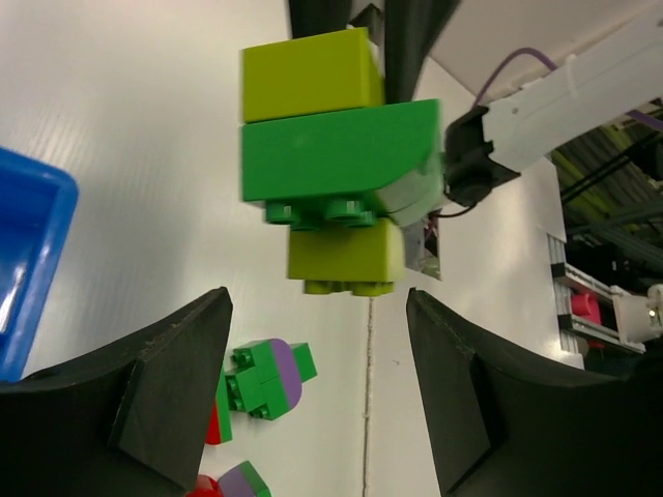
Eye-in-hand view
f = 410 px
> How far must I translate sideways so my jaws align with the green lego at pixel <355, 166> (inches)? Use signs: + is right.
+0.4
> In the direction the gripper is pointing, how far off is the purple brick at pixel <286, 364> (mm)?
68
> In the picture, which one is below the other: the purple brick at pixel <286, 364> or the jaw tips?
the purple brick at pixel <286, 364>
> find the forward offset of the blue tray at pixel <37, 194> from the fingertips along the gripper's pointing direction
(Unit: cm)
9.2
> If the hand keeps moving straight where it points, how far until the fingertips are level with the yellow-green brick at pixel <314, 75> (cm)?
1.0
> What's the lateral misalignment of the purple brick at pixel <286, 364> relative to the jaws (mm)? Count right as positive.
-35
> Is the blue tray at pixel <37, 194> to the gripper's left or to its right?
left
